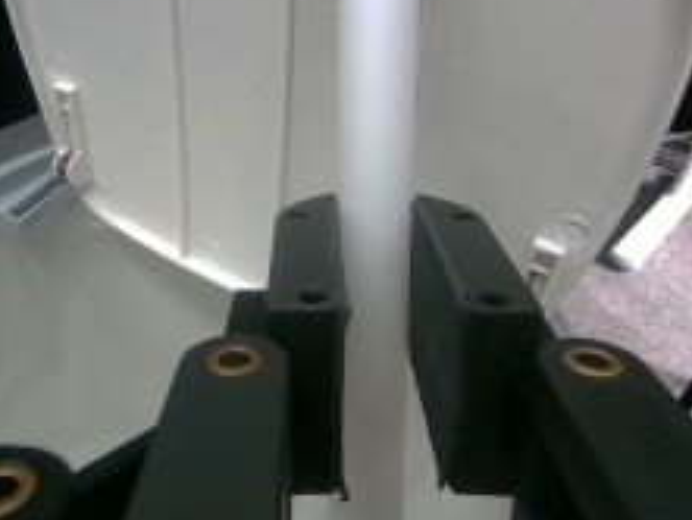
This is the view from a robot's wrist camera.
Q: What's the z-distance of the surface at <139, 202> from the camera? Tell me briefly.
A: Seen from the camera, the surface at <139, 202> lies at a depth of 21.5 cm.
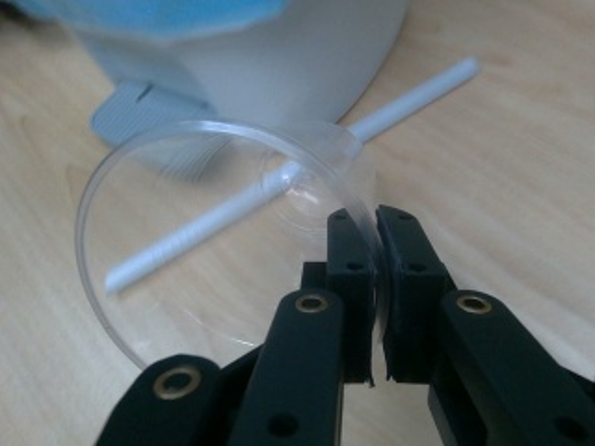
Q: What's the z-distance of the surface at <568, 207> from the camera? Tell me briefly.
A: Seen from the camera, the surface at <568, 207> lies at a depth of 18.8 cm.
